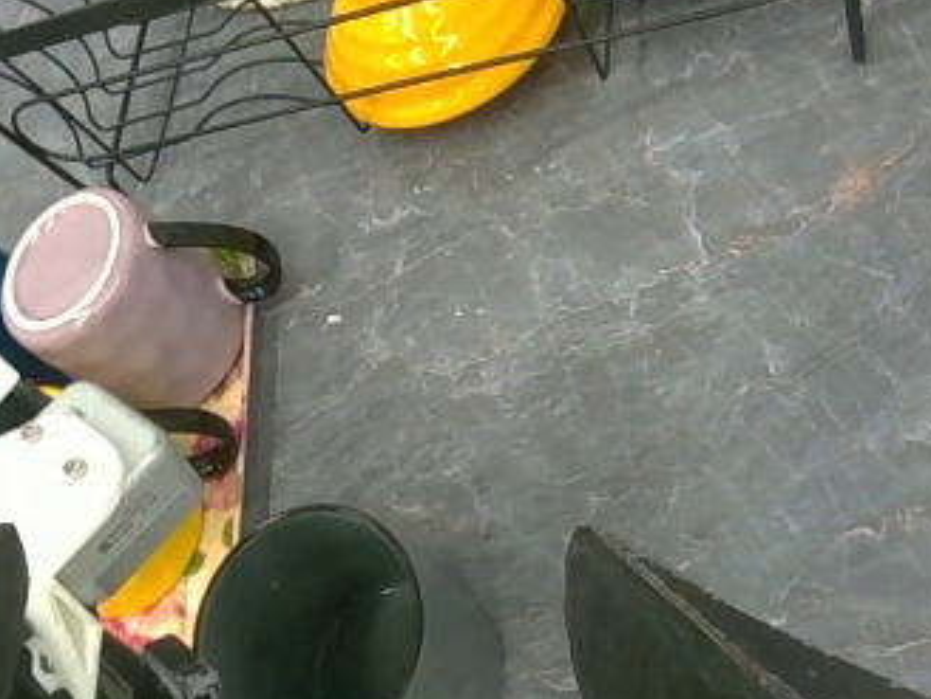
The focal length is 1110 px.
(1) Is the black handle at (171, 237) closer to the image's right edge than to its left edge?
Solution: No
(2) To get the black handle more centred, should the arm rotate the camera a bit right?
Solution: No
